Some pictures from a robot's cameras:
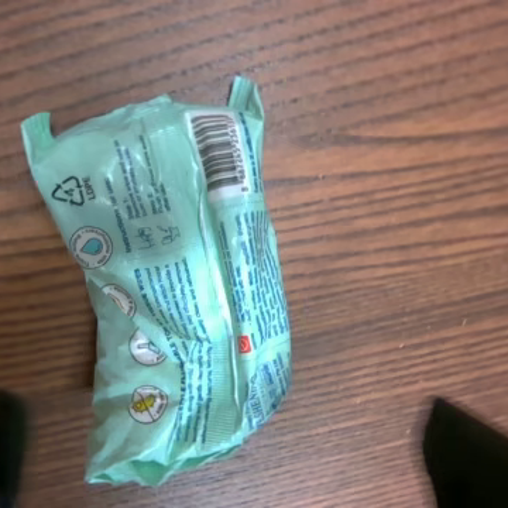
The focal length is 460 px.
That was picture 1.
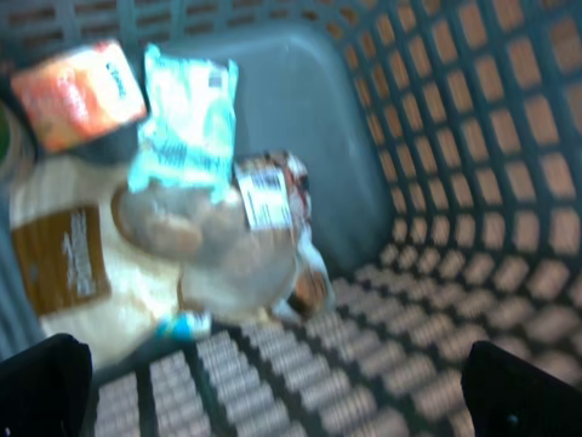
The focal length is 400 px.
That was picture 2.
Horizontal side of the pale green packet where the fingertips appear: right
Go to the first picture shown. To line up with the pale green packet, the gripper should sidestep left.
